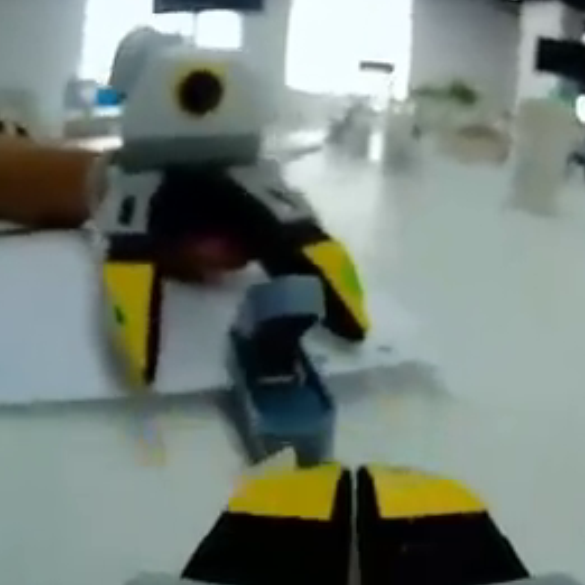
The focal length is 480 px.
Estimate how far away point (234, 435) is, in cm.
15.2
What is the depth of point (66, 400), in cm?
15.6
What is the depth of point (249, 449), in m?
0.147
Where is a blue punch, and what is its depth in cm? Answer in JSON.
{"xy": [281, 393], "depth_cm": 14.8}
